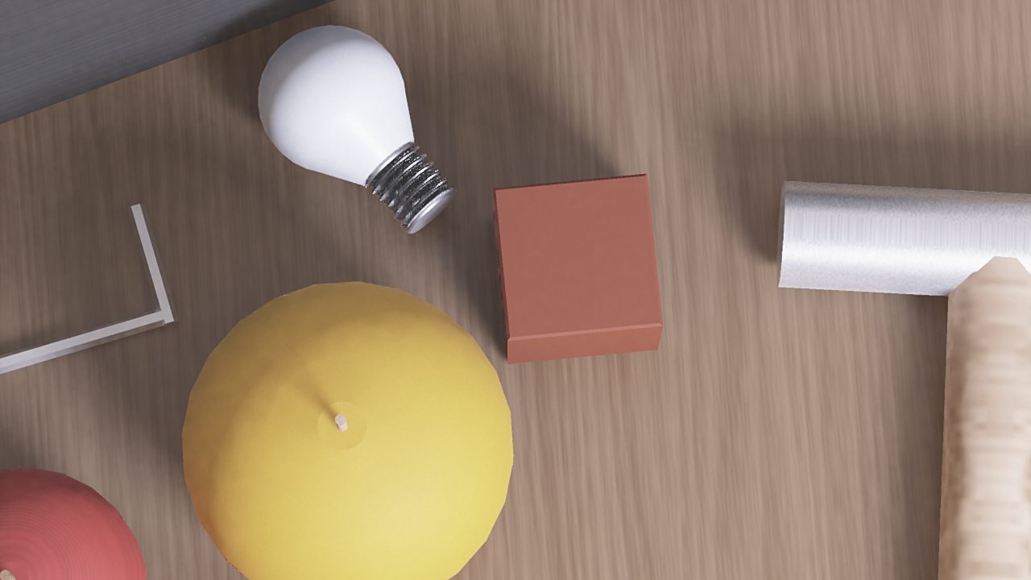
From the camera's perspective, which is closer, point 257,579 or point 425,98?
point 257,579

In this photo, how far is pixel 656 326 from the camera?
40.02 inches

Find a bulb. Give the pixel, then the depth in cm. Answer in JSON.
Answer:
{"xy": [349, 119], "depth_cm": 102.9}

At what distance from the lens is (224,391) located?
988 mm

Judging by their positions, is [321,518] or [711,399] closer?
[321,518]

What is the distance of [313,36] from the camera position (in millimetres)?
1036

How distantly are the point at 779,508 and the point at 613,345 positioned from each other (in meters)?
0.059

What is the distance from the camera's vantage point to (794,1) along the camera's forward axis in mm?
1069

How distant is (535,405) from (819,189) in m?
0.090

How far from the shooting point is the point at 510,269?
1.018 meters

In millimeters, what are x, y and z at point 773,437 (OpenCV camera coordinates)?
(65, 37, 1050)

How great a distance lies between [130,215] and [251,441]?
10.1 cm

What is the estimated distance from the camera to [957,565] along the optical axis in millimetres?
1022

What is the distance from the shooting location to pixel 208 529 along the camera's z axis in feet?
3.284

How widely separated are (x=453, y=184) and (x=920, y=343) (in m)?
0.125

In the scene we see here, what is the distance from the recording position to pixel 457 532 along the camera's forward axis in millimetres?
990

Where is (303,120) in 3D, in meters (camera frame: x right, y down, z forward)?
(-0.052, -0.042, 1.029)
